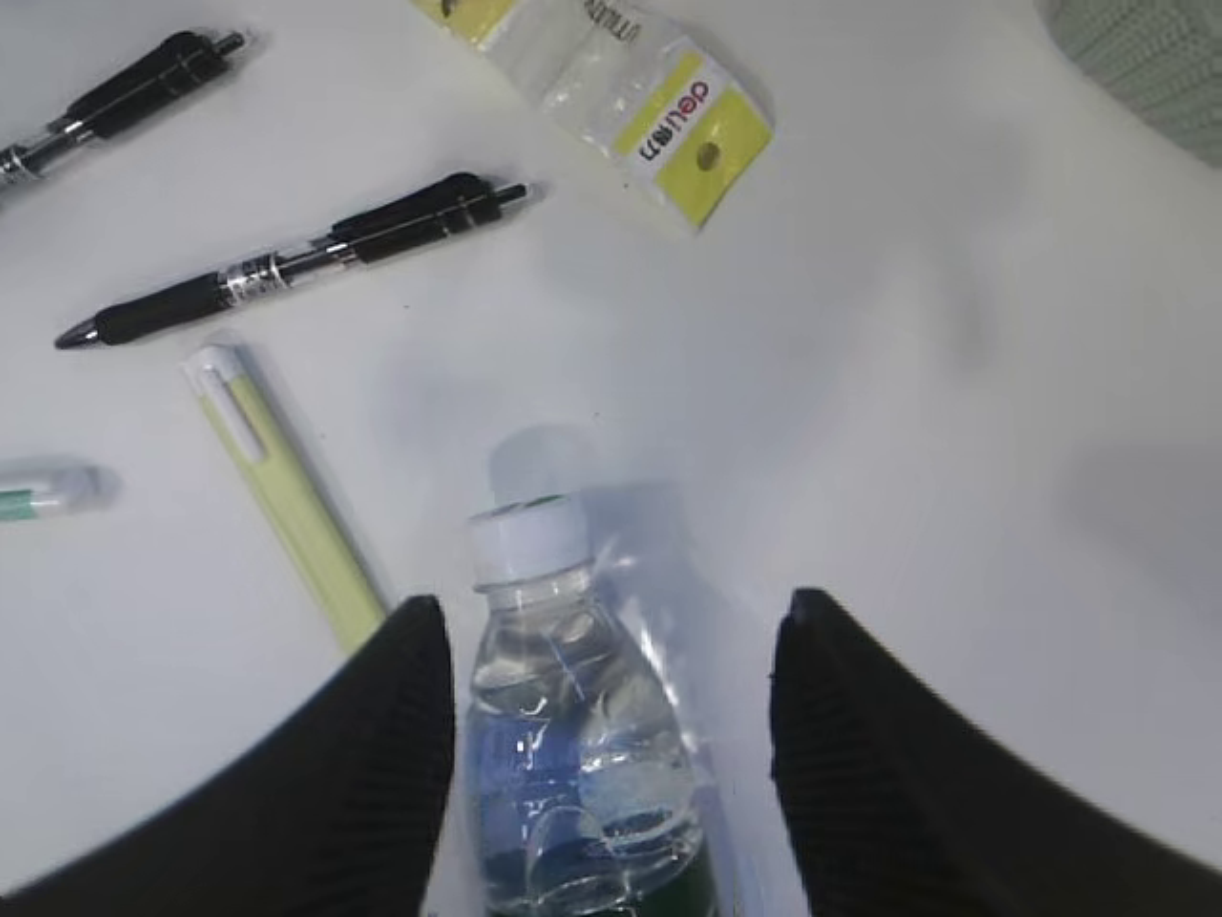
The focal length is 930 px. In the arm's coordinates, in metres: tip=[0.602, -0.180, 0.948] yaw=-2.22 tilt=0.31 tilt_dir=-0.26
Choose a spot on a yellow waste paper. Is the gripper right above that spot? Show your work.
Yellow waste paper: pixel (640, 92)
Where the gripper would land: (658, 437)
Error right in the image ≈ -0.006 m
Error up in the image ≈ 0.096 m
Image right, in the arm's axes = (cos(yaw), sin(yaw)) = (cos(-2.22), sin(-2.22)) = (-0.605, -0.797)
Image up, in the arm's axes = (-sin(yaw), cos(yaw)) = (0.797, -0.605)
Move = error right × image right + error up × image up = -0.006 × (-0.605, -0.797) + 0.096 × (0.797, -0.605) = (0.080, -0.053) m
New position = tip + move = (0.602, -0.180) + (0.080, -0.053) = (0.682, -0.233) m
Distance to move = √(0.080² + (-0.053)²) = 0.096 m
Lined up (within 0.02 m)? 0.096 ≥ 0.02, so no
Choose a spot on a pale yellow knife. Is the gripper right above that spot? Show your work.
Pale yellow knife: pixel (289, 518)
Where the gripper would land: (658, 437)
Error right in the image ≈ -0.107 m
Error up in the image ≈ -0.024 m
Image right, in the arm's axes = (cos(yaw), sin(yaw)) = (cos(-2.22), sin(-2.22)) = (-0.605, -0.797)
Image up, in the arm's axes = (-sin(yaw), cos(yaw)) = (0.797, -0.605)
Move = error right × image right + error up × image up = -0.107 × (-0.605, -0.797) + (-0.024) × (0.797, -0.605) = (0.046, 0.100) m
New position = tip + move = (0.602, -0.180) + (0.046, 0.100) = (0.648, -0.080) m
Distance to move = √(0.046² + 0.100²) = 0.110 m
Lined up (within 0.02 m)? 0.110 ≥ 0.02, so no
